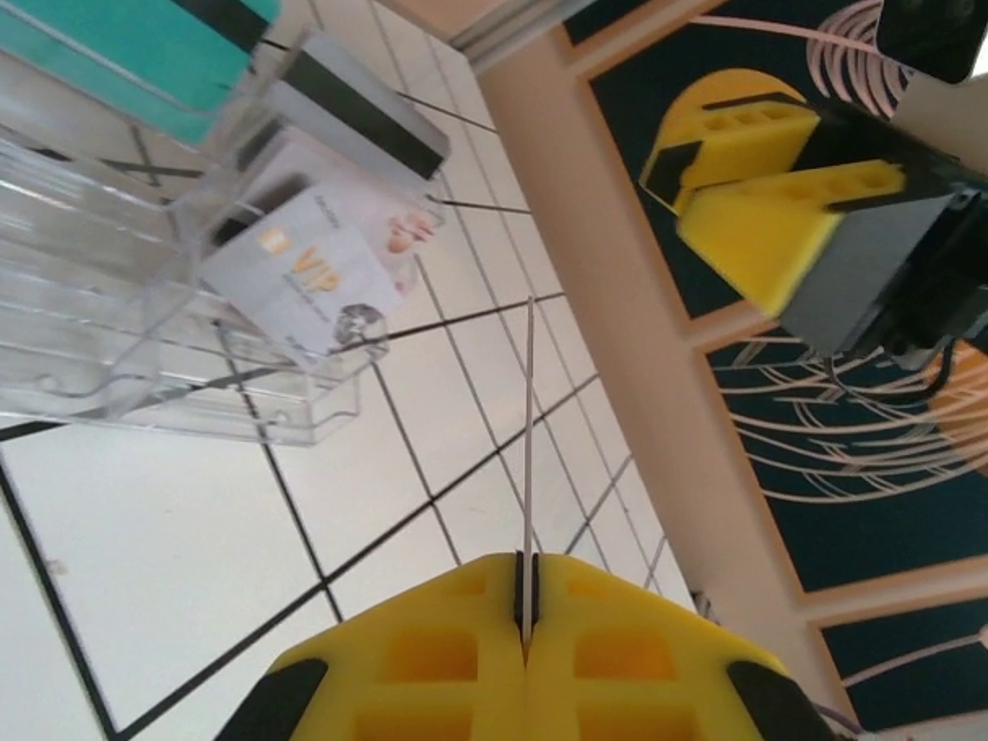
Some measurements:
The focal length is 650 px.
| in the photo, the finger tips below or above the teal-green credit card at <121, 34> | below |
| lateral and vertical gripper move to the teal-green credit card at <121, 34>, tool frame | 113 millimeters left, 73 millimeters up |
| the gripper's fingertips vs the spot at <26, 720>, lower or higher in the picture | higher |
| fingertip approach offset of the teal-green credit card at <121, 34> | 130 millimeters |
